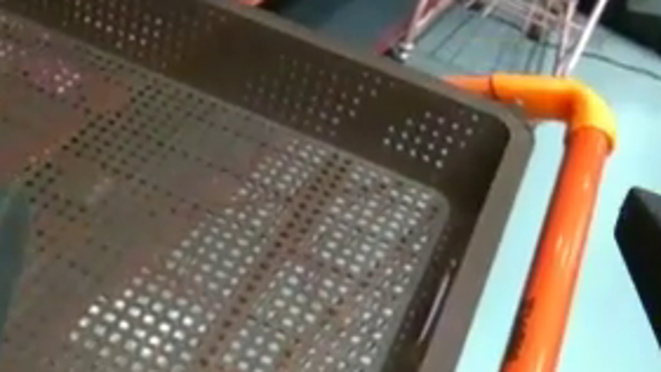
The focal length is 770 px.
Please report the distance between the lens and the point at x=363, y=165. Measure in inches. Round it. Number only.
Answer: 25
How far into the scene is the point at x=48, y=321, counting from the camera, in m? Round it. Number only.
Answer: 0.47
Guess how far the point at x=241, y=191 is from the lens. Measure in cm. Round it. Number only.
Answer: 58
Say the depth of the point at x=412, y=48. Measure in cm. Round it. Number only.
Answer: 196
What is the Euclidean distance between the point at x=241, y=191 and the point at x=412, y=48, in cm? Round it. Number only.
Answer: 145
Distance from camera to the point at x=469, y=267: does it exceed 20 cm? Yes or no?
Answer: yes
